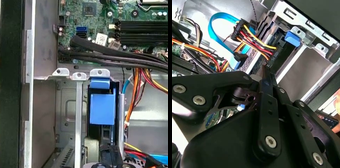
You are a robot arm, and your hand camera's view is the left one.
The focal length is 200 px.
From the camera's viewpoint, the farther of point [88, 12] and point [7, 0] is point [88, 12].
The distance from the drive cage at [69, 112] to point [69, 61] is 8.5 cm.
Of point [99, 97] and the drive cage at [69, 112], the camera is farther from the drive cage at [69, 112].
distance from point [53, 82] to point [7, 0] is roughly 17.5 cm
Point [53, 82] has a depth from the camera of 32.4 cm.
In this image, the depth of point [69, 61] is roughly 31.6 cm.
